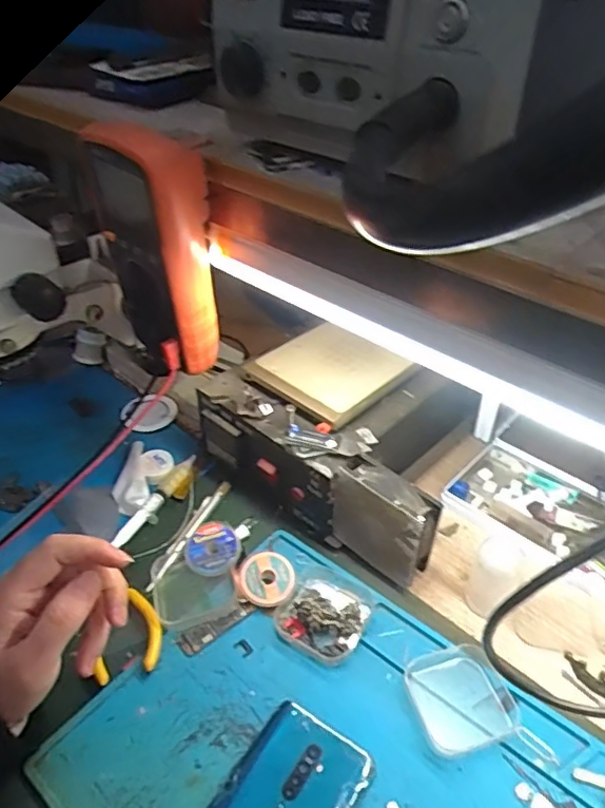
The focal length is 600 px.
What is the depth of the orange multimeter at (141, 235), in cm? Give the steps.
Opposite edges: (134, 125), (184, 372)
Actual span ≈ 19.7 cm
Apparent span = √((184 − 134)² + (372 − 125)²) = 252 px
Distance from the camera = focal length × actual span / apparent span = 600 × 19.7 / 252 = 46.9 cm
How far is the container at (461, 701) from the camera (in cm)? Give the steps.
Opposite edges: (439, 650), (485, 748)
Actual span ≈ 7.2 cm
Apparent span = √((485 − 439)² + (748 − 650)²) = 108 px
Distance from the camera = focal length × actual span / apparent span = 600 × 7.2 / 108 = 40.0 cm
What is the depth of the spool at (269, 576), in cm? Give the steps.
Opposite edges: (234, 580), (295, 580)
Actual span ≈ 4.9 cm
Apparent span = 295 − 234 = 61 px
Distance from the camera = focal length × actual span / apparent span = 600 × 4.9 / 61 = 48.2 cm
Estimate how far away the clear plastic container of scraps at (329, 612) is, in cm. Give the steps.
Opposite edges: (278, 606), (349, 655)
Actual span ≈ 6.5 cm
Apparent span = √((349 − 278)² + (655 − 606)²) = 86 px
Distance from the camera = focal length × actual span / apparent span = 600 × 6.5 / 86 = 45.3 cm
